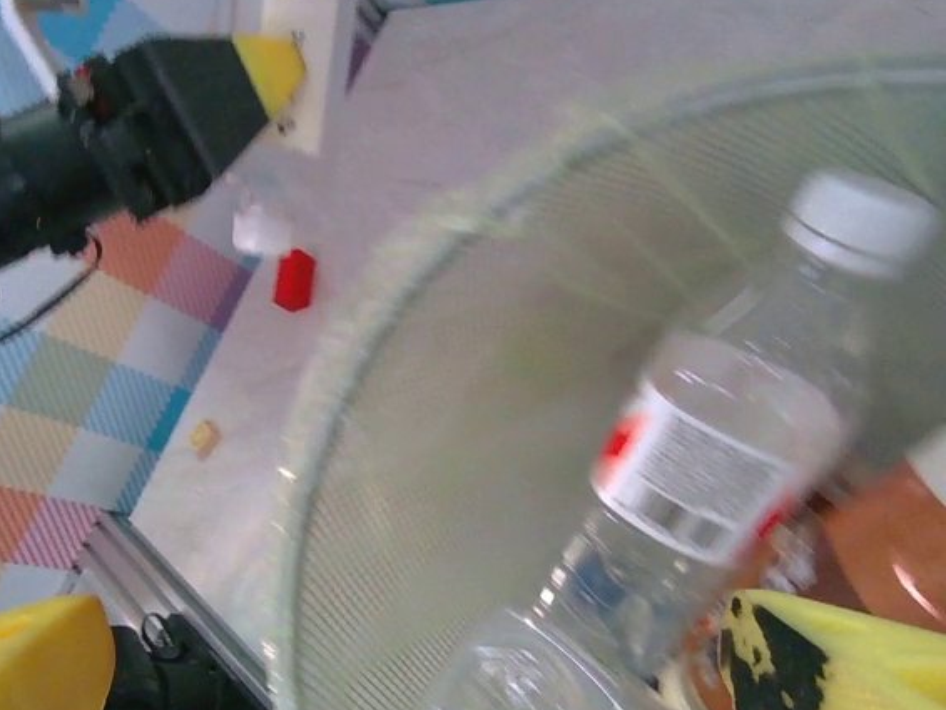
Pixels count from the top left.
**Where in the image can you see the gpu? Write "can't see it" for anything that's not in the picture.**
can't see it

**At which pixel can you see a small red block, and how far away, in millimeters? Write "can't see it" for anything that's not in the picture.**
(293, 278), 700 millimeters

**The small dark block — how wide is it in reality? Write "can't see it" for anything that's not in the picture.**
can't see it

